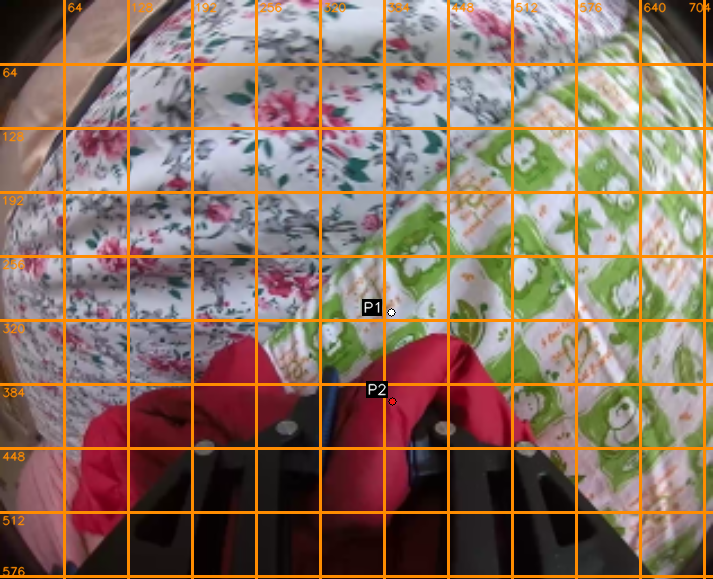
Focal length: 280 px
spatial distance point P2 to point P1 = 7 cm
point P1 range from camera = 15 cm
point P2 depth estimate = 9 cm
